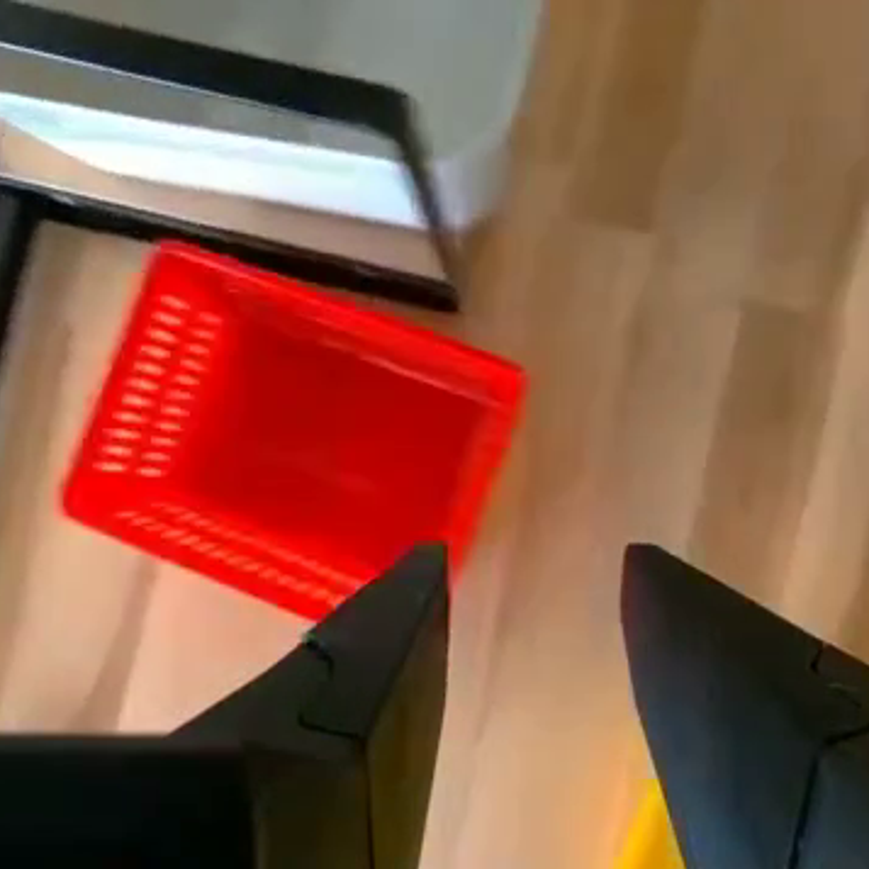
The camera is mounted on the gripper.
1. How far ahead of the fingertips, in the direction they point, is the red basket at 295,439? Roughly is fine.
About 9 inches
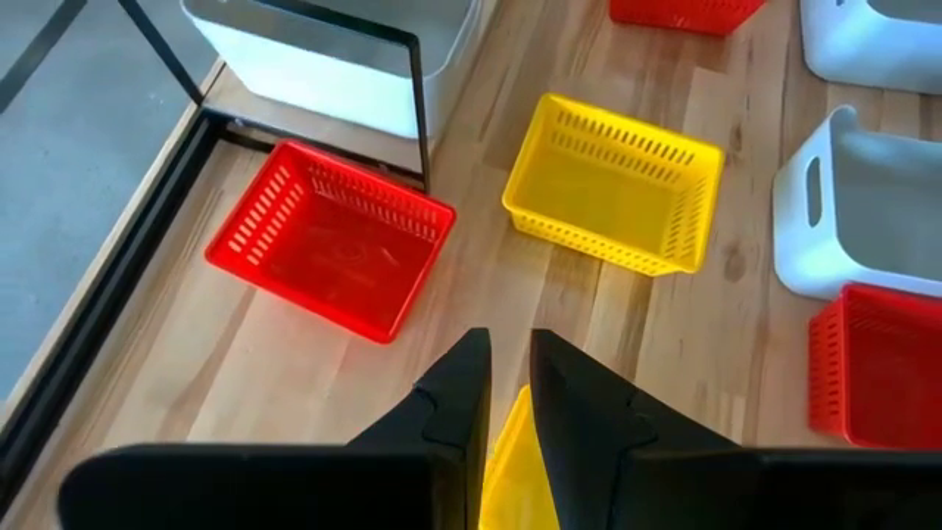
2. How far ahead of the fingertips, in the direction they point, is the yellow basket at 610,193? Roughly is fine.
About 13 inches
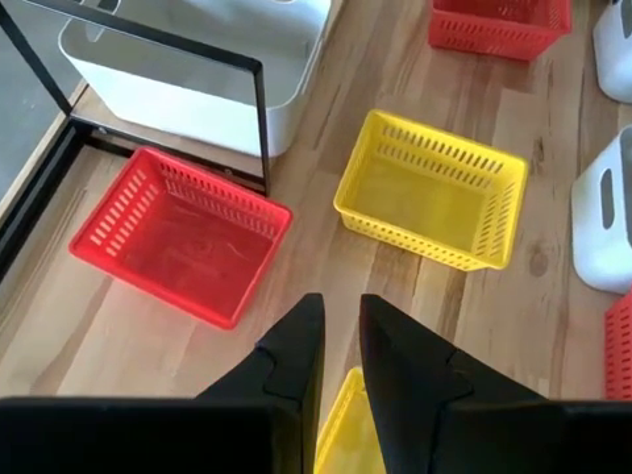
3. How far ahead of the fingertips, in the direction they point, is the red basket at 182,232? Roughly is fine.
About 11 inches
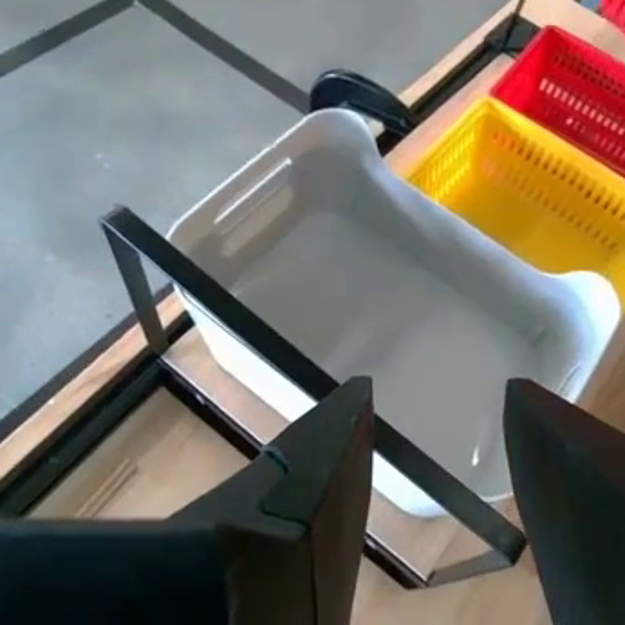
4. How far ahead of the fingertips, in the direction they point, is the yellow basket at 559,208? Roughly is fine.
About 13 inches
